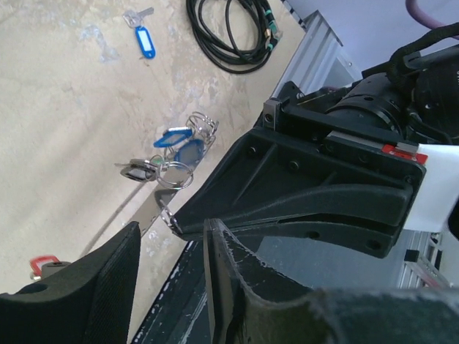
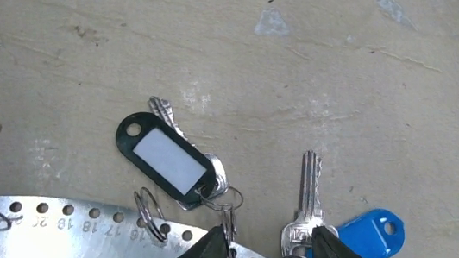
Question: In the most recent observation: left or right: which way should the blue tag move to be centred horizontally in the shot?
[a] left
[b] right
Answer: a

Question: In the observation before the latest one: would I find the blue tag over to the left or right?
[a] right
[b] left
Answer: b

